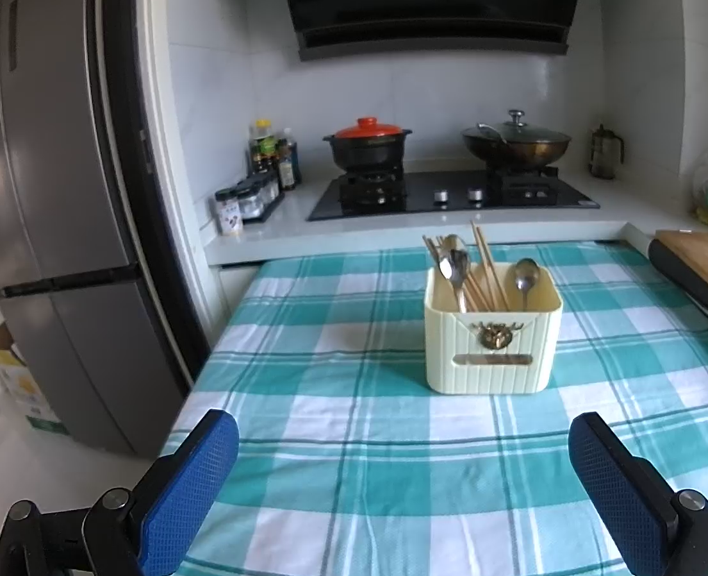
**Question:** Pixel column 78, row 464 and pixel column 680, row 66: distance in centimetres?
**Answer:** 254.0

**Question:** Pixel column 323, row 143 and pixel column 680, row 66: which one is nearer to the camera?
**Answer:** pixel column 680, row 66

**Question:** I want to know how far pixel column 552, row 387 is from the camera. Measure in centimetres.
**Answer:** 45.9

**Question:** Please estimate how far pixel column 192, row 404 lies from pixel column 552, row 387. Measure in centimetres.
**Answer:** 49.8

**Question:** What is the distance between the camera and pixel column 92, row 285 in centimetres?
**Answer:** 93.7

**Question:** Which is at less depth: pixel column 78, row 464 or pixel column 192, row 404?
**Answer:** pixel column 192, row 404

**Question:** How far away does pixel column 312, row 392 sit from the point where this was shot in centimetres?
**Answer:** 52.1

